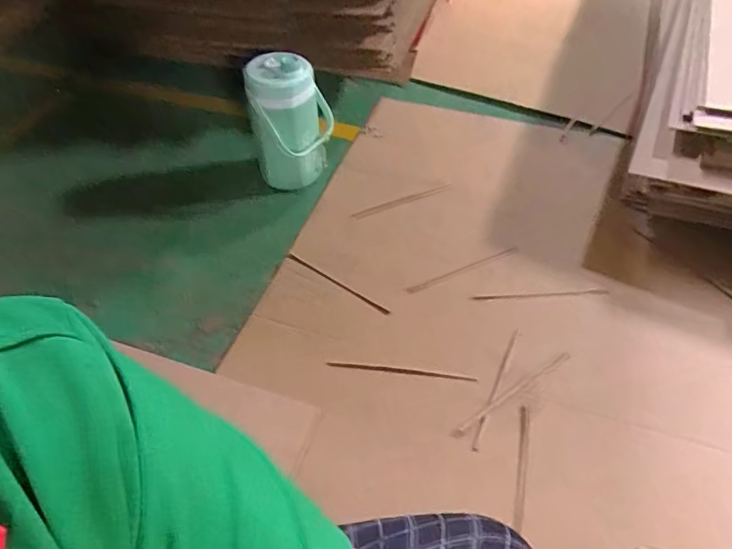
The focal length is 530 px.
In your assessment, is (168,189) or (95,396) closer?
(95,396)

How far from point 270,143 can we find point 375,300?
41.2 cm

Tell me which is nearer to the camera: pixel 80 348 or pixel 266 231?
pixel 80 348

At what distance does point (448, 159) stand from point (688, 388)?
744mm

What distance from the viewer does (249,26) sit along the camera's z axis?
1173 mm

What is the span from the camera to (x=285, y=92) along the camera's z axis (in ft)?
3.33

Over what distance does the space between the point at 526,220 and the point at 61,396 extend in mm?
1061

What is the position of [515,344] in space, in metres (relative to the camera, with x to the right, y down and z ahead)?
(0.251, 0.117, 0.887)

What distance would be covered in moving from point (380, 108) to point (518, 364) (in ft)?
2.59

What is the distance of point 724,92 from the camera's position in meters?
1.05

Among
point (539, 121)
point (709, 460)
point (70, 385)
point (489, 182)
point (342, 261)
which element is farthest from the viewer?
point (539, 121)

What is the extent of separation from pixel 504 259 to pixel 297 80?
1.715ft

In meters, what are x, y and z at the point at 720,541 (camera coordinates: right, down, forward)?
(0.452, 0.341, 0.674)

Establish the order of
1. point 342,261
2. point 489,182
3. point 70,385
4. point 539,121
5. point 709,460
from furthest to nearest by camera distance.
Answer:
point 539,121
point 489,182
point 342,261
point 709,460
point 70,385

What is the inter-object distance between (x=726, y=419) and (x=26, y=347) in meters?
0.91

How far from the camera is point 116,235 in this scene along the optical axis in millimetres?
1112

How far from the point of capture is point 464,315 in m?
0.93

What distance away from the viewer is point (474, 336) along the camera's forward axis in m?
0.91

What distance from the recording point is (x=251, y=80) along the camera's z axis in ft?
3.35

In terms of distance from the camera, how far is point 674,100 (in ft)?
3.56

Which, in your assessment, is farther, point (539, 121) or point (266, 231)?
point (539, 121)

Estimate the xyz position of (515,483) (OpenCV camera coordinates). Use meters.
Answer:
(0.206, 0.288, 0.730)

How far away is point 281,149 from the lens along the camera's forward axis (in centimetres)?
110.5
